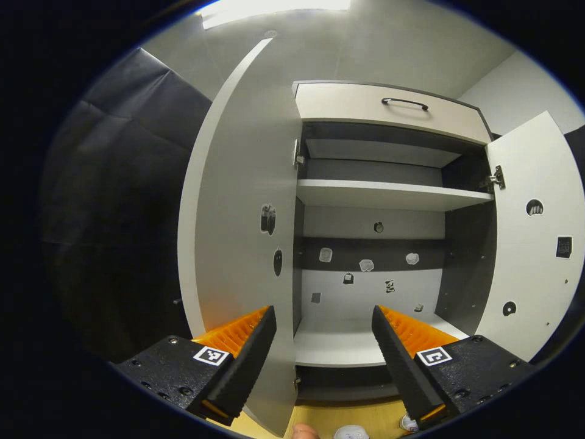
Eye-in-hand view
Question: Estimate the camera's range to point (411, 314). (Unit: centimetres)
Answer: 47.8

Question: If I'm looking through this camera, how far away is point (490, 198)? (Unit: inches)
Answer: 9.7

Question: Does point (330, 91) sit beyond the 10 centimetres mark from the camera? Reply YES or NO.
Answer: YES

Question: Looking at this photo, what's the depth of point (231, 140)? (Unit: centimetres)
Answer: 12.0

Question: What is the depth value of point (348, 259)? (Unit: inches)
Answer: 22.0

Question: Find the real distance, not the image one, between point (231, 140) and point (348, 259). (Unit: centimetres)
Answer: 52.5

